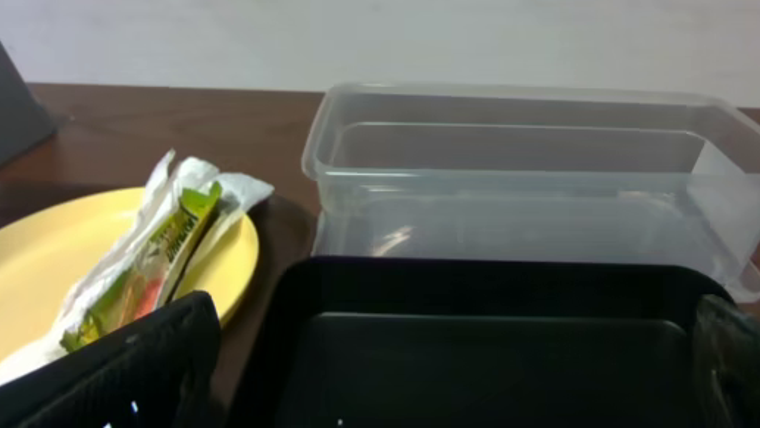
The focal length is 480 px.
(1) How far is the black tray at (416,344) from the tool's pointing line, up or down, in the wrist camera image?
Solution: down: 0.150 metres
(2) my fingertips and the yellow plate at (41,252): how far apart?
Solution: 0.365 metres
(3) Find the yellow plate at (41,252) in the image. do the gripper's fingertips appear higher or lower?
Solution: lower
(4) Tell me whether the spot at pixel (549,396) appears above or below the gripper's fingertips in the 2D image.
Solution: below
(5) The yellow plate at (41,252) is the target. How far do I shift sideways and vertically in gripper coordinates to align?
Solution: left: 0.282 metres / down: 0.122 metres
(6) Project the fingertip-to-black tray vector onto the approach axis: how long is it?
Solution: 0.144 metres
